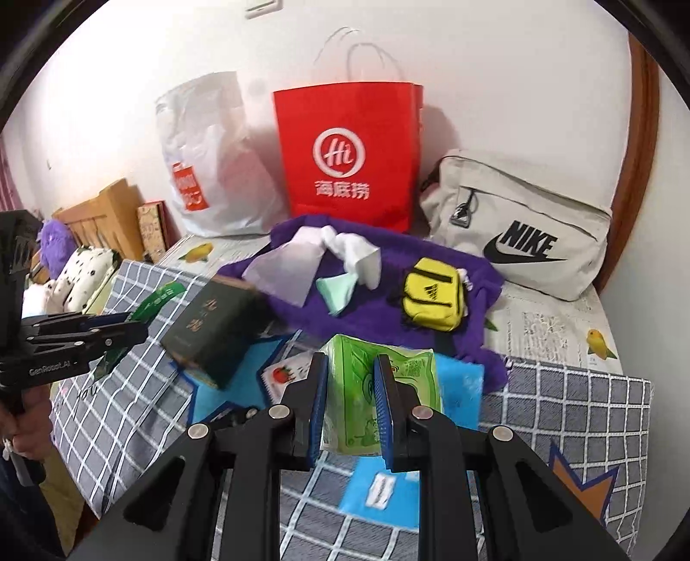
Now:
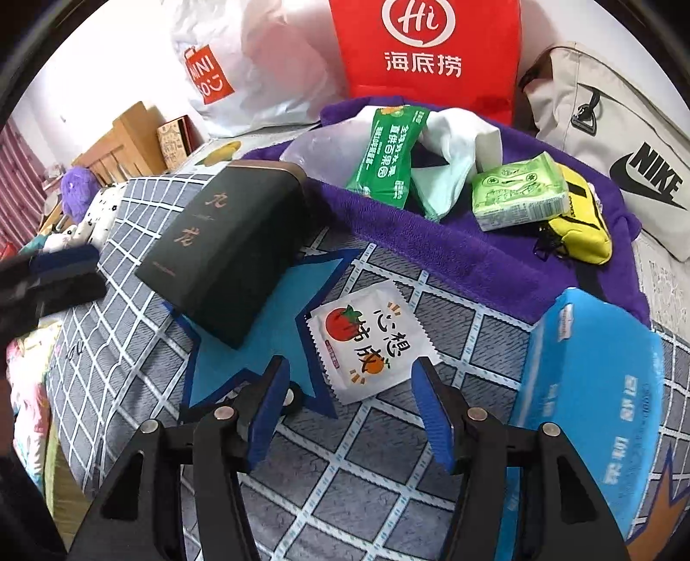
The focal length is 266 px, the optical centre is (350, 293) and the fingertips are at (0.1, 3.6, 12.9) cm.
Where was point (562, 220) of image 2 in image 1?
[417, 305]
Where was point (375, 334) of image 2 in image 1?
[298, 379]
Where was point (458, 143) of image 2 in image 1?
[349, 264]
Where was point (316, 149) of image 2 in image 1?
[266, 265]
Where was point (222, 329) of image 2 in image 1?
[216, 377]
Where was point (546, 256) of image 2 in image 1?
[408, 328]
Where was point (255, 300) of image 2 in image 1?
[233, 362]
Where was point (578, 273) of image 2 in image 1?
[436, 337]
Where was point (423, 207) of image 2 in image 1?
[329, 306]
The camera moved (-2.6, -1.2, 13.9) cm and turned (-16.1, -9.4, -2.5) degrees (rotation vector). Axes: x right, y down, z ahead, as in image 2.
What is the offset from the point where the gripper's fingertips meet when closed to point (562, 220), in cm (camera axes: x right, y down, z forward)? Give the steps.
In image 1: (417, 305)
Lens distortion: too large to triangulate
Estimated depth: about 13.9 cm
Right of the camera: about 15.1 cm
Down from the camera: about -5.2 cm
From the fingertips = (right, down, depth) - fingertips = (15.1, -5.2, 13.9) - (0.1, 3.6, 12.9) = (15.0, -8.8, 1.0) cm
Between the fingers? no
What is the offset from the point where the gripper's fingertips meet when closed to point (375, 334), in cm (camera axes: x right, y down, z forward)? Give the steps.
In image 1: (298, 379)
Lens distortion: too large to triangulate
Estimated depth: about 15.3 cm
Right of the camera = (x - centre x) * depth / focal length = (375 - 350) * 15.3 / 266 = 1.4 cm
Down from the camera = (y - centre y) * depth / focal length = (334 - 293) * 15.3 / 266 = 2.4 cm
From the fingertips = (right, down, depth) - fingertips = (1.4, 2.4, 15.3) - (0.1, 3.6, 12.9) = (1.3, -1.2, 2.4) cm
Between the fingers? no
